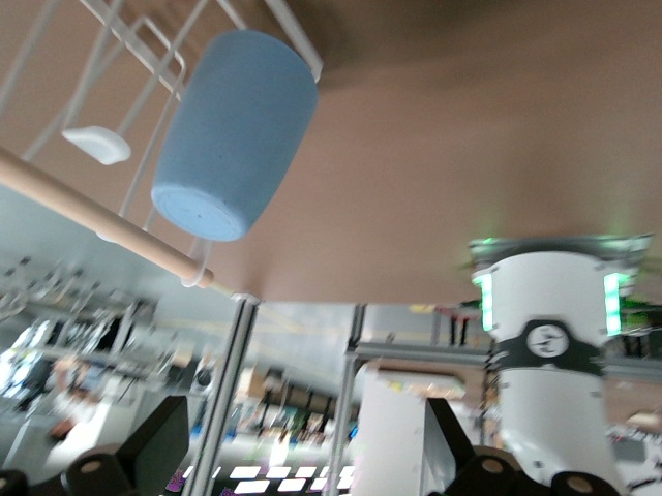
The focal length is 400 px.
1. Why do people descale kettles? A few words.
To remove mineral buildup
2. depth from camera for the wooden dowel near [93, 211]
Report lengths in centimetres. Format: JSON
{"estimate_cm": 20.5}
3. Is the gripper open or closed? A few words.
It is open
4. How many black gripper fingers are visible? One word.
Two
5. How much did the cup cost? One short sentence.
I can't tell the cup's price from the photo.
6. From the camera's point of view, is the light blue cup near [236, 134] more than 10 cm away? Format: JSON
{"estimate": true}
